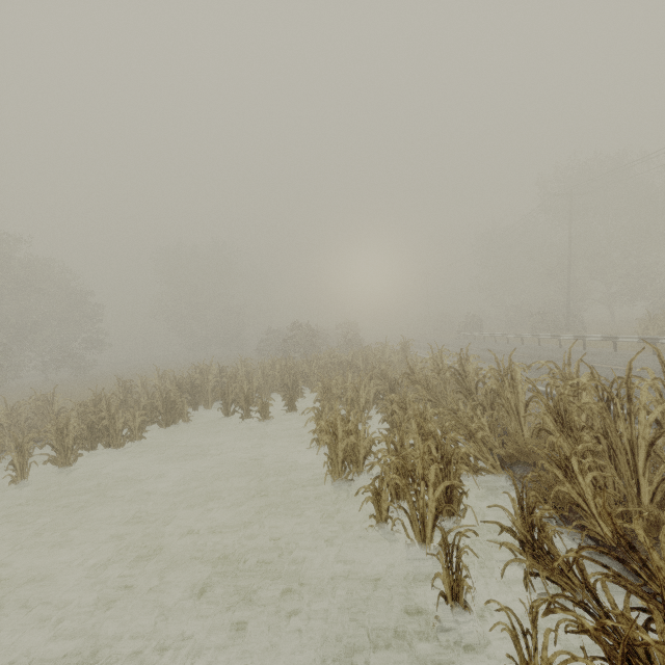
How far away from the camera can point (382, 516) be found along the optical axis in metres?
4.96

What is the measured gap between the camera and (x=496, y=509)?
559 cm

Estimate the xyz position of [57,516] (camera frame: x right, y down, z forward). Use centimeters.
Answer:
(-600, 403, 726)

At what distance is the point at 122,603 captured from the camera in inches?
183

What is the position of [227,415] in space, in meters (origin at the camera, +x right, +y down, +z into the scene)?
(-4.02, 3.15, 12.67)

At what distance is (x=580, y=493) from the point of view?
3.86 meters

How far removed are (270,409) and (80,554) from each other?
871 centimetres

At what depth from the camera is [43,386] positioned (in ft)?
86.0

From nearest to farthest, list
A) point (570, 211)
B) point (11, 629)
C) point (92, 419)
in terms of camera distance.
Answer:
point (11, 629) < point (92, 419) < point (570, 211)

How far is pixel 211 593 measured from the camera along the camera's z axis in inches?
183

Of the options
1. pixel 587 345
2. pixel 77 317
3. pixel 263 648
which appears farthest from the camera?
pixel 77 317

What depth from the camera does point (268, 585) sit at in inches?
185

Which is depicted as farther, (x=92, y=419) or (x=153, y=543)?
(x=92, y=419)

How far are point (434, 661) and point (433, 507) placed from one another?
1451 millimetres

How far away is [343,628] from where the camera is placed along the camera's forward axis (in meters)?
3.91

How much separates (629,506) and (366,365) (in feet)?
40.6

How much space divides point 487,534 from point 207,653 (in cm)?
417

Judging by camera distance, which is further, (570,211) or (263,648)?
(570,211)

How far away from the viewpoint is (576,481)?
12.5ft

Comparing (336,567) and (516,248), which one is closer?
(336,567)
